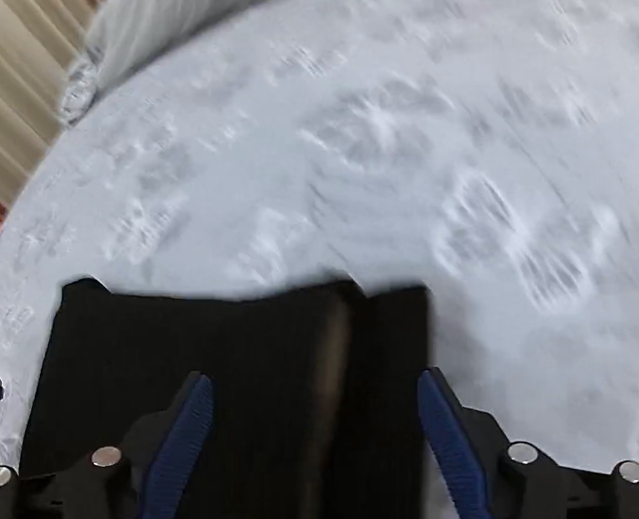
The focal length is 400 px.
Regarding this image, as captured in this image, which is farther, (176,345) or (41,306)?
(41,306)

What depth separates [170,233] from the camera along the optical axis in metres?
0.381

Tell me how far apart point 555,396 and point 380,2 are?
58.9 cm

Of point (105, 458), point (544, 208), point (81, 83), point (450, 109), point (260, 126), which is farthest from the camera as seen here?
point (81, 83)

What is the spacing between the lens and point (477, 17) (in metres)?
0.396

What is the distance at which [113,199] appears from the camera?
49.9 centimetres

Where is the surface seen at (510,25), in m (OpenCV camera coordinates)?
(0.213, -0.263, 0.360)

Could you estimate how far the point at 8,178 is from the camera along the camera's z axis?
1301 mm

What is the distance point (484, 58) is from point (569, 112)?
0.120 m

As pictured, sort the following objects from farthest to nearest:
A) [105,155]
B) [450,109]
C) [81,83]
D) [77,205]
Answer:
[81,83] → [105,155] → [77,205] → [450,109]

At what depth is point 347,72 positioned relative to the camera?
0.421m

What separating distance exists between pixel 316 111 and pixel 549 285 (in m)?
0.288

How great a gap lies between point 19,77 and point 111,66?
0.944m

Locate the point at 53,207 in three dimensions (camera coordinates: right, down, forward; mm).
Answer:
(-484, -99, 619)

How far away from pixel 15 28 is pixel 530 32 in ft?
6.706

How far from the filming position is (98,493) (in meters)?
0.060

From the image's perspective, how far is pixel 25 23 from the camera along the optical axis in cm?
128.5

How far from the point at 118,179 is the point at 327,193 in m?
0.377

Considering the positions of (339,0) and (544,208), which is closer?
(544,208)

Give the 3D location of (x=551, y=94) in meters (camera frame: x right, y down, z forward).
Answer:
(0.194, -0.139, 0.277)

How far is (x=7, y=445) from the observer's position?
0.317 meters

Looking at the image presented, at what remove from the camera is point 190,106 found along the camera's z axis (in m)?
0.568

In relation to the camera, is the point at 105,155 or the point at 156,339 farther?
the point at 105,155
